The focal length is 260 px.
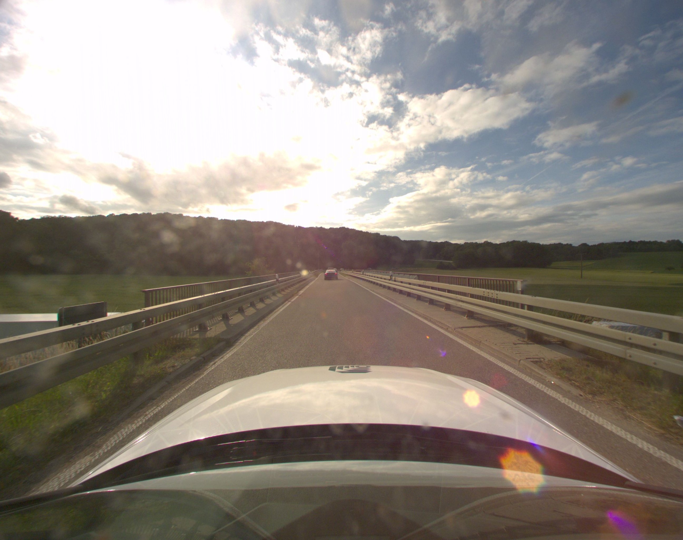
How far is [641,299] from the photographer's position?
54.4 metres

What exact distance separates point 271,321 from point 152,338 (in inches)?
132

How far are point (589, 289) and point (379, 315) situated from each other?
316 feet

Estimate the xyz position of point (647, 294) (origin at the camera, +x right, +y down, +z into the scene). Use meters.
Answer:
(74.41, 6.37, 63.25)

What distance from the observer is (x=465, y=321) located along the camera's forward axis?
6050 mm

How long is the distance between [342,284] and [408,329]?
602 inches

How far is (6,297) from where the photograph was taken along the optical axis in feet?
157

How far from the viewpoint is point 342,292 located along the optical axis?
49.3 feet

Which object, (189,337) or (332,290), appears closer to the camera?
(189,337)

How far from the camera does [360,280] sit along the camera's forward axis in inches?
1012

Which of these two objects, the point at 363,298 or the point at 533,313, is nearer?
the point at 533,313

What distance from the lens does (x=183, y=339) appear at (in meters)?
5.32

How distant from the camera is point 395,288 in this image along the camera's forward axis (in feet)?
48.5

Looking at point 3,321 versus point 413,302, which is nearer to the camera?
point 413,302

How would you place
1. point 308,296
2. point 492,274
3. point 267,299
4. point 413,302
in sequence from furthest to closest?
point 308,296
point 267,299
point 413,302
point 492,274

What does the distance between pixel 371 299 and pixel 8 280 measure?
386ft

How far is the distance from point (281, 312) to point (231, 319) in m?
1.92

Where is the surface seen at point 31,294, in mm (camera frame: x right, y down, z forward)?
(-62889, 5135, 51059)

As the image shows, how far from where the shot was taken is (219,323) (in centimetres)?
644

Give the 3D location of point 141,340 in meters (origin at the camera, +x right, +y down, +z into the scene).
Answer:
(-3.04, 1.06, 3.79)

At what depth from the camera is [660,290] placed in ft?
252

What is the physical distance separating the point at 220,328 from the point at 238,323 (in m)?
0.62

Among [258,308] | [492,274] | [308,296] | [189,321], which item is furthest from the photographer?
[308,296]
